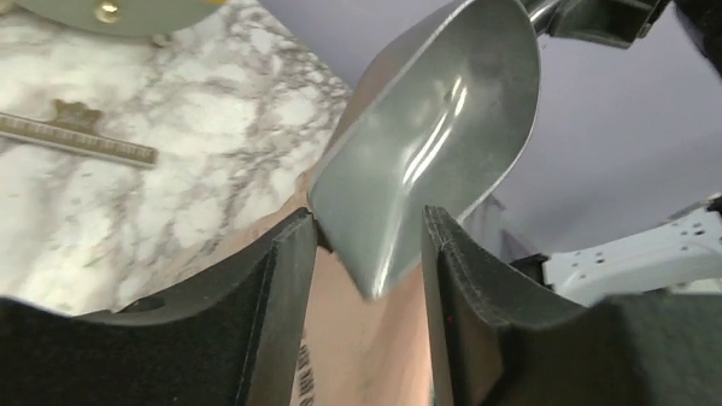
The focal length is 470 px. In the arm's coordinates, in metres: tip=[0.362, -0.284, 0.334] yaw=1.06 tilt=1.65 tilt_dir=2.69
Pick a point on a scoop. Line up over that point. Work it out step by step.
Scoop: at (435, 127)
Where the gripper would land: (345, 234)
Offset right in the picture ≈ 0.033 m
Offset up in the picture ≈ 0.064 m
Picture right, in the arm's axes = (cos(yaw), sin(yaw)) = (cos(1.06), sin(1.06)) = (0.489, 0.872)
Picture up, in the arm's axes = (-sin(yaw), cos(yaw)) = (-0.872, 0.489)
Move = offset right × picture right + offset up × picture up = 0.033 × (0.489, 0.872) + 0.064 × (-0.872, 0.489) = (-0.040, 0.060) m
Goal = tip + move = (0.362, -0.284) + (-0.040, 0.060) = (0.322, -0.224) m
Length of the move = √((-0.040)² + 0.060²) = 0.072 m
Lined up already (within 0.02 m)? 0.072 ≥ 0.02, so no
